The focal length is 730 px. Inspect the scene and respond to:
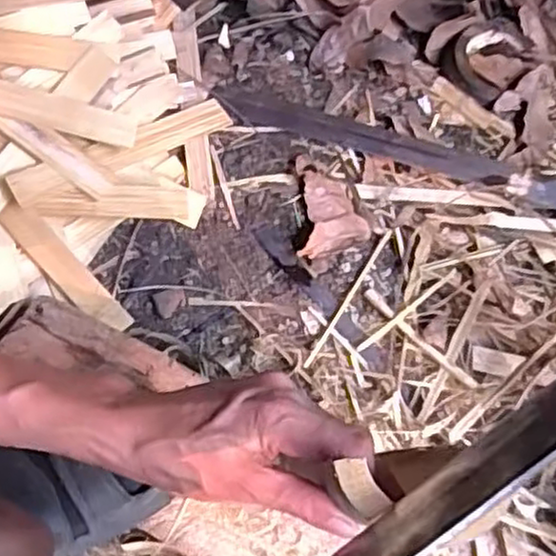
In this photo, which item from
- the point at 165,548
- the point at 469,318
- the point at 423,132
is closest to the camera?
the point at 165,548

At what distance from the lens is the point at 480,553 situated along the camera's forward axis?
519mm

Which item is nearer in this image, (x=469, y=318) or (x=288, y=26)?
(x=469, y=318)

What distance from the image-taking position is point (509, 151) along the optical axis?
705 mm

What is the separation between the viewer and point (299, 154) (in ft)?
2.212

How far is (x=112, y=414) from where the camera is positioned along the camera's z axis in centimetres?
35.9

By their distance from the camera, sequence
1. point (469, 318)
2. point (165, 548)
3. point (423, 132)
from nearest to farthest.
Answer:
point (165, 548) < point (469, 318) < point (423, 132)

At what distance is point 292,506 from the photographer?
369 mm

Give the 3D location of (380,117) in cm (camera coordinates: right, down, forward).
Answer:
(9.5, -15.3, 71.5)

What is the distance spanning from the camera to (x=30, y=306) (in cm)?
56.7

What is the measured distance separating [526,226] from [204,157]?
29.0 cm

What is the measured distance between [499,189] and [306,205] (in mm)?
173

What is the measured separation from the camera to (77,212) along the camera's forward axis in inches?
23.44

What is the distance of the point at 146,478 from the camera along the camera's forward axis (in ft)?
1.184

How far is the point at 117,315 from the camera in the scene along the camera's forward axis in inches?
23.72

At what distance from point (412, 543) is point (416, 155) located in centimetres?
44.8

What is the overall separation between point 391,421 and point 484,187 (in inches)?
9.32

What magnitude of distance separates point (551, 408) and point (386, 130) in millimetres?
422

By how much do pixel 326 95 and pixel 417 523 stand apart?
49.4 cm

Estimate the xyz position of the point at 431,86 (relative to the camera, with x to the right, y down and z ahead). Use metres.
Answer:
(0.146, -0.185, 0.729)

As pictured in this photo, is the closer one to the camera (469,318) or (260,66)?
(469,318)

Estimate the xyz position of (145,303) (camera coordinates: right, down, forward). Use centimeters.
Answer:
(-11.3, 2.2, 61.4)
